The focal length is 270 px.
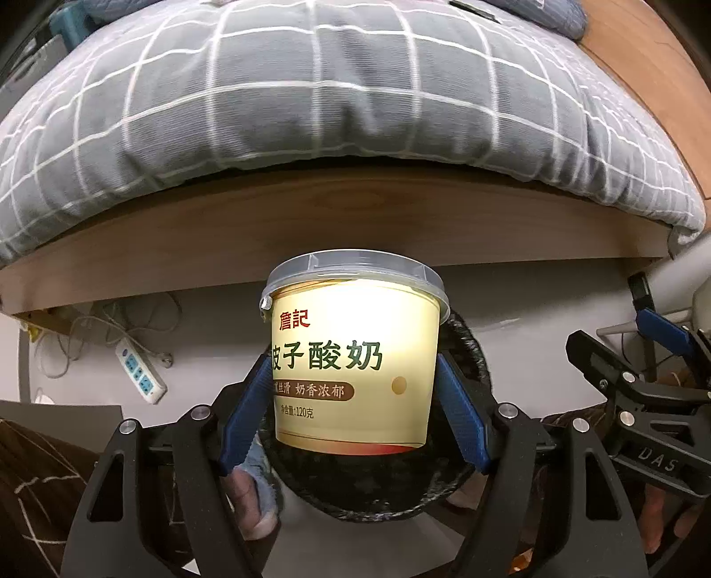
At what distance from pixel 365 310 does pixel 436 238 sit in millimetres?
200

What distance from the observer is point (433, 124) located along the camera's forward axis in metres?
0.111

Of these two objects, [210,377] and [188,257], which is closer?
[188,257]

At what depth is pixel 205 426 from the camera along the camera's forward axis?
6.4 centimetres

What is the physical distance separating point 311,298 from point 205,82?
10.9 cm

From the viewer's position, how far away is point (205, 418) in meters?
0.066

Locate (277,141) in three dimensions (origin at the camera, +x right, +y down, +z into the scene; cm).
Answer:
(-3.5, -7.0, 11.0)

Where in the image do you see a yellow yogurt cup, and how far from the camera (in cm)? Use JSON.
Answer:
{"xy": [356, 356], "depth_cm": 8.6}

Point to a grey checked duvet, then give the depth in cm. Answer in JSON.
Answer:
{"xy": [311, 89], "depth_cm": 9.5}

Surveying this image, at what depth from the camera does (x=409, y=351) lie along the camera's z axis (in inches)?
3.59

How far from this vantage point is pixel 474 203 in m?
0.206

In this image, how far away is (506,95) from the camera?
0.103 m

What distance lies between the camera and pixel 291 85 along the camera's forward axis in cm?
9.2

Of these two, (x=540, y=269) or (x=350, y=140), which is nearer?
(x=350, y=140)

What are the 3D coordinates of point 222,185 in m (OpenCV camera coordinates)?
(-0.084, -0.069, 0.153)

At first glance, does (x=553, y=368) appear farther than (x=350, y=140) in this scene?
Yes

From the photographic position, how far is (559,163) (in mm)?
130

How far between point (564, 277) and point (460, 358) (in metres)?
0.644

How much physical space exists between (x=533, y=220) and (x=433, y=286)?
22.9 centimetres
